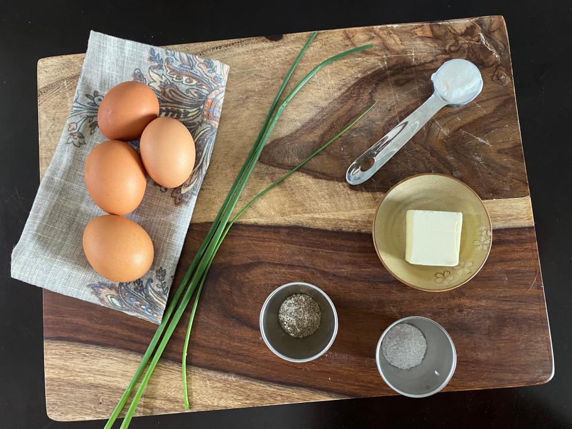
Q1. The small ceramic dish at (x=432, y=200) — how wide is it in reality? Reply in plain English.
A1. Approximately 9.3 centimeters.

Q2. Wider than 4 centimeters? I mean the small metal cup at (x=293, y=342).
A2. Yes.

Q3. Let me know whether the folded cloth napkin at (x=159, y=203) exceeds 6 centimeters in width.
A3. Yes.

Q4. What width must the gripper clear to close on the pat of butter at (x=433, y=238)? Reply in plain English.
A4. 4.6 centimeters or so.

